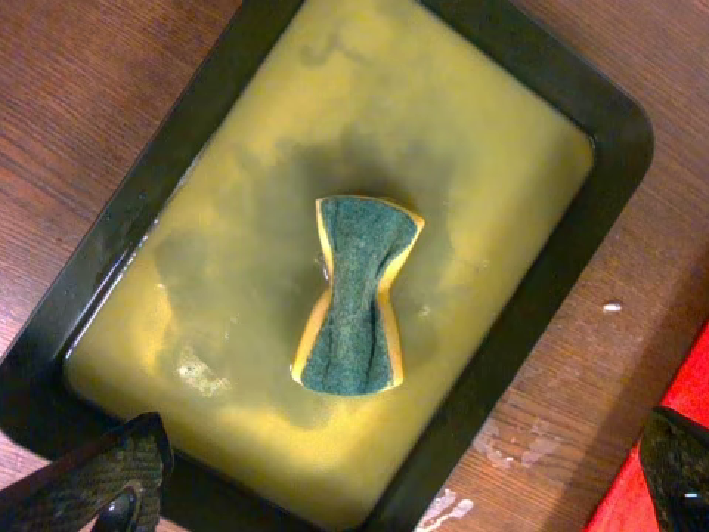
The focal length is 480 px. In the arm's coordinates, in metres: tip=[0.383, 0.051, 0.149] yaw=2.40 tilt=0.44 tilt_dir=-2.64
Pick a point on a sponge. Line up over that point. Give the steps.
Sponge: at (346, 364)
Where the gripper would land: (365, 328)
Gap right in the picture: about -0.009 m
Gap up in the picture: about -0.017 m
Picture right, in the arm's axes = (cos(yaw), sin(yaw)) = (cos(2.40), sin(2.40)) = (-0.737, 0.675)
Picture up, in the arm's axes = (-sin(yaw), cos(yaw)) = (-0.675, -0.737)
Move = gap right * picture right + gap up * picture up = -0.009 * (-0.737, 0.675) + (-0.017) * (-0.675, -0.737) = (0.018, 0.006) m
Target = tip + move = (0.383, 0.051) + (0.018, 0.006) = (0.401, 0.057) m
Length of the move = sqrt(0.018^2 + 0.006^2) = 0.019 m
Lined up before moving (within 0.02 m)? 0.019 < 0.02, so yes
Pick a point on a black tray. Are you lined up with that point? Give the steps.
Black tray: at (45, 418)
Where the gripper would land: (365, 328)
Gap right in the picture: about -0.139 m
Gap up in the picture: about -0.038 m
Picture right, in the arm's axes = (cos(yaw), sin(yaw)) = (cos(2.40), sin(2.40)) = (-0.737, 0.675)
Picture up, in the arm's axes = (-sin(yaw), cos(yaw)) = (-0.675, -0.737)
Move = gap right * picture right + gap up * picture up = -0.139 * (-0.737, 0.675) + (-0.038) * (-0.675, -0.737) = (0.128, -0.066) m
Target = tip + move = (0.383, 0.051) + (0.128, -0.066) = (0.511, -0.015) m
Length of the move = sqrt(0.128^2 + (-0.066)^2) = 0.144 m
Lined up (within 0.02 m)? 0.144 >= 0.02, so no
